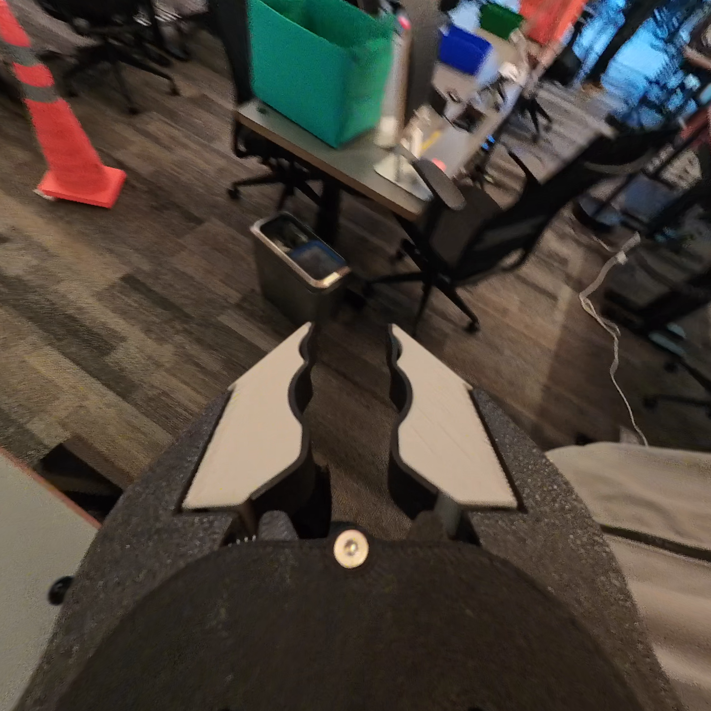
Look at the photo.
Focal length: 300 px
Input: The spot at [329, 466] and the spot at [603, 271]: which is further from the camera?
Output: I think the spot at [603, 271].
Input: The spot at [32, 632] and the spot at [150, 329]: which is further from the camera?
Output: I think the spot at [150, 329].
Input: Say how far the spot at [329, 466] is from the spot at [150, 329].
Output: Straight line: 1.00 m.
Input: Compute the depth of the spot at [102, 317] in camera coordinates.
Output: Looks like 1.32 m.
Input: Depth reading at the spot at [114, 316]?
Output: Maybe 1.34 m.
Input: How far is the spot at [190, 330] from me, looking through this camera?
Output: Roughly 1.38 m from the viewpoint.
